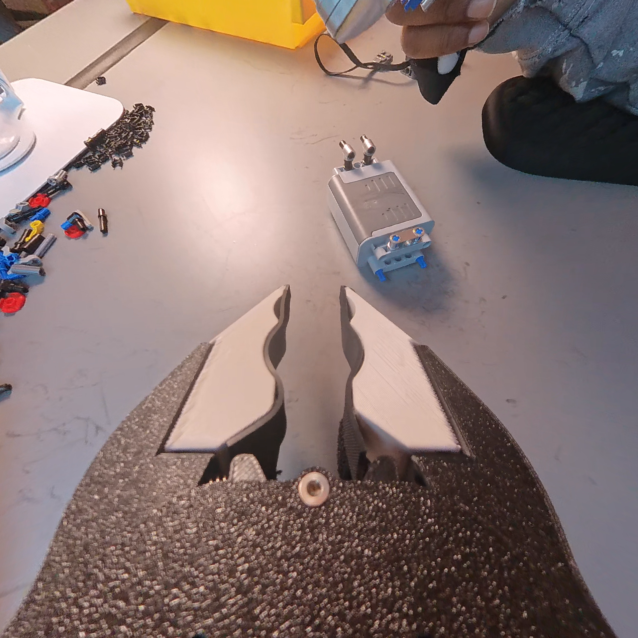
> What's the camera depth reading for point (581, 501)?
14.1 centimeters
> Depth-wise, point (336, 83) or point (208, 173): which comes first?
Point (208, 173)
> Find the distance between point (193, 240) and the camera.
21.8 centimeters
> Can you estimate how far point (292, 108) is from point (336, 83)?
6.3 centimeters
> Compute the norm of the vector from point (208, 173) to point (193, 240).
7.6 centimeters
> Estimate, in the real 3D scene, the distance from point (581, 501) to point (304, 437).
15.0 centimeters
